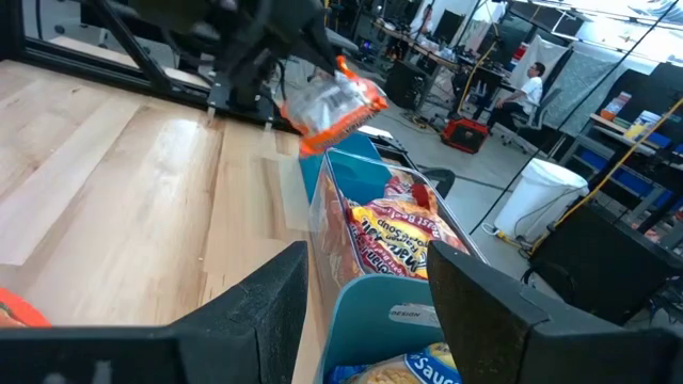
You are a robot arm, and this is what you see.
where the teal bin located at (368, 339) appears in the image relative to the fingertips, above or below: below
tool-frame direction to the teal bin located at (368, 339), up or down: down
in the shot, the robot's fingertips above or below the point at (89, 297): above
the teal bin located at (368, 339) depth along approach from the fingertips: 5 in
